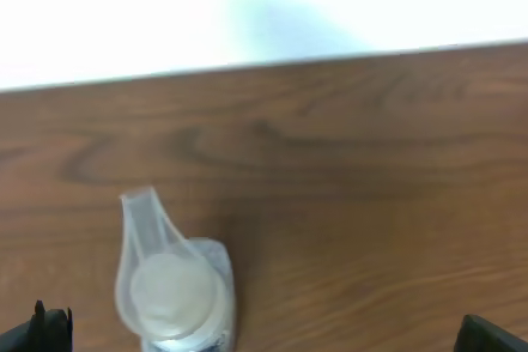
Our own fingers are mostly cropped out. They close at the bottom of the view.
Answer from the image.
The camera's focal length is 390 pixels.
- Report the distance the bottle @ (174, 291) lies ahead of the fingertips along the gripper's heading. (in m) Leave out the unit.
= 0.042
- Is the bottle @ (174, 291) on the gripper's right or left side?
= left
